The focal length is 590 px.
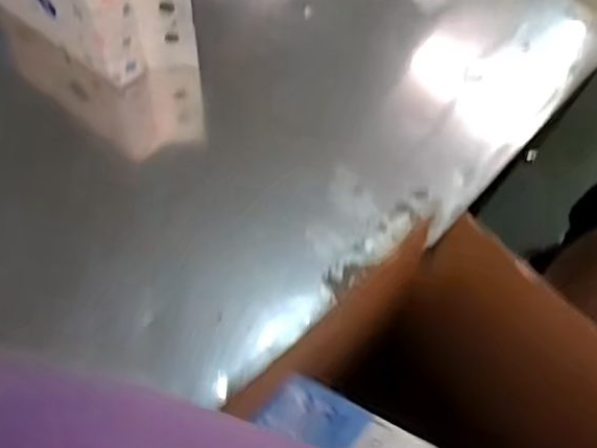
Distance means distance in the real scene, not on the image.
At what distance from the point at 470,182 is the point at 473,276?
0.236 m

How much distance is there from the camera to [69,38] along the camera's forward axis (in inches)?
25.36

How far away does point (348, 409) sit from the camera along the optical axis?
409mm

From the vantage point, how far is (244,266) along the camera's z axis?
0.599m

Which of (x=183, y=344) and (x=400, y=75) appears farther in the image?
(x=400, y=75)

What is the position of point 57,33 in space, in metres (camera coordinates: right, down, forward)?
(-0.280, -0.222, 0.658)

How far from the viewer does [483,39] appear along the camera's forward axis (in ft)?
2.527

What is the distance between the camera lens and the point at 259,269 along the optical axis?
59.7 cm

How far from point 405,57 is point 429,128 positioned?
0.112 metres

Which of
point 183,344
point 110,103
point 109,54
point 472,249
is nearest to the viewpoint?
point 472,249

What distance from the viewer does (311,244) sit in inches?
23.78

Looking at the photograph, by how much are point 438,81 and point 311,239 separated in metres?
0.289

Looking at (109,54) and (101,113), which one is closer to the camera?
(109,54)

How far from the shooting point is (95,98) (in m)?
0.737

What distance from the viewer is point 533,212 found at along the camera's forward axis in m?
1.514

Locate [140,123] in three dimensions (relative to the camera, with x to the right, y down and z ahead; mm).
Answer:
(-204, -130, 742)

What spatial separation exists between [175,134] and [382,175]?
12.59 inches

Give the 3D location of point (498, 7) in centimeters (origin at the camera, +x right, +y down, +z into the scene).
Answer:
(27.1, -29.5, 78.7)

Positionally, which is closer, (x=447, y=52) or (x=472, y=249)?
(x=472, y=249)

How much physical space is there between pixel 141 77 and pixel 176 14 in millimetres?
107

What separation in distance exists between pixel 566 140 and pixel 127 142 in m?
1.127

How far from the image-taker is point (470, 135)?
0.703 metres

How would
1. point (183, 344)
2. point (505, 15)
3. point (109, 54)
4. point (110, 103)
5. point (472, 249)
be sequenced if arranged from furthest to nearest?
point (505, 15), point (110, 103), point (109, 54), point (183, 344), point (472, 249)
